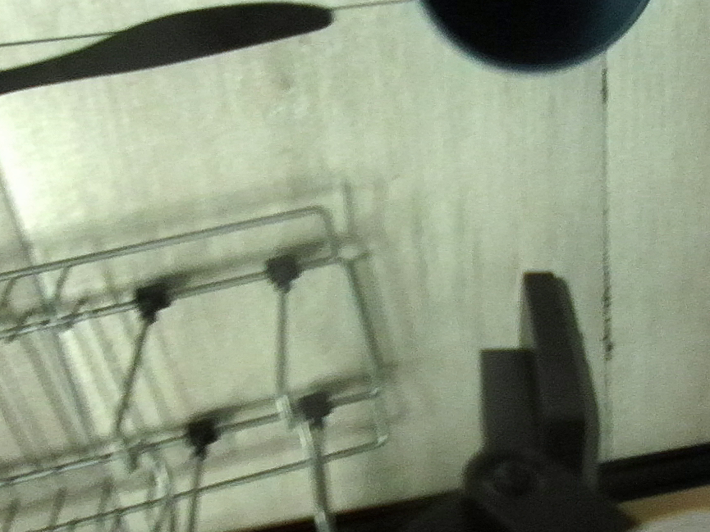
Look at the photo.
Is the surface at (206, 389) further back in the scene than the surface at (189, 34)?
yep
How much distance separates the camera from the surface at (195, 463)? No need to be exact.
52 cm
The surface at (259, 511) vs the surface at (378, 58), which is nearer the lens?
the surface at (378, 58)
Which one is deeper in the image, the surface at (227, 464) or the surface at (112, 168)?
the surface at (227, 464)
